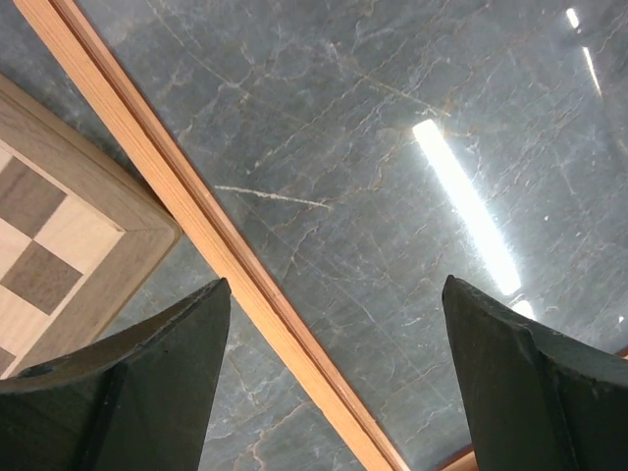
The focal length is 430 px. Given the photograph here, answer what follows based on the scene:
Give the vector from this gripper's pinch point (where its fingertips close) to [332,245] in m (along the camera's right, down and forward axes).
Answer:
(0.003, -0.013, 0.113)

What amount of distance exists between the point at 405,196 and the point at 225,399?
17.5 cm

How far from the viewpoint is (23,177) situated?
222mm

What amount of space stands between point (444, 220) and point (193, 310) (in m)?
0.188

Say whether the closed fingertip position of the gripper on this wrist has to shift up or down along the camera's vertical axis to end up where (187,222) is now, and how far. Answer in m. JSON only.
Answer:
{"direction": "up", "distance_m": 0.026}

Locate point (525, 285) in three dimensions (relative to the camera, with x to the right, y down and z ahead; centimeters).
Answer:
(14.0, 3.3, 27.2)

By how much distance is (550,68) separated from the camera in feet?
0.799

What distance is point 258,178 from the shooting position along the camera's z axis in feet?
0.824

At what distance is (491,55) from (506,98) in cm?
2.7

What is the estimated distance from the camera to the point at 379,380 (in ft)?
0.926

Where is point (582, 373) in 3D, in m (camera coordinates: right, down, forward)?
(0.047, 0.024, 0.070)

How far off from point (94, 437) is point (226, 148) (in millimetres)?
198

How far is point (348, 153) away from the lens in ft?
0.820

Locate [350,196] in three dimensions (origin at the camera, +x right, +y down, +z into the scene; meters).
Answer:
(0.022, -0.023, 0.256)

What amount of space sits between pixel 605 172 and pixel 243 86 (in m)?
0.230

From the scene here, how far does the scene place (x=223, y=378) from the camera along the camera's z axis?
0.909 feet

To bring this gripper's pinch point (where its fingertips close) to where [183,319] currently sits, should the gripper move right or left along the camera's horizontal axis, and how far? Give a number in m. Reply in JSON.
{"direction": "left", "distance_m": 0.040}

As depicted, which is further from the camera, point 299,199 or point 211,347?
point 299,199

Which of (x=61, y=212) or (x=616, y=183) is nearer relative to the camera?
(x=61, y=212)

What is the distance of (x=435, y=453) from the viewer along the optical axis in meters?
0.296

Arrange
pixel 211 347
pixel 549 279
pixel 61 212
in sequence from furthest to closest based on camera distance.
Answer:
pixel 549 279
pixel 61 212
pixel 211 347

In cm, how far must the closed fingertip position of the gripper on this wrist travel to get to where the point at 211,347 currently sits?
4.6

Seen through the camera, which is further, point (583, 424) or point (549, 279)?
point (549, 279)

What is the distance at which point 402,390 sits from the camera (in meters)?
0.285

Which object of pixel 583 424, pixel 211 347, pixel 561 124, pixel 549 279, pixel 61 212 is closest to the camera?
pixel 583 424

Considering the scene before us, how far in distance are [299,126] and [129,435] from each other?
0.196 metres

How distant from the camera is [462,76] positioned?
0.797ft
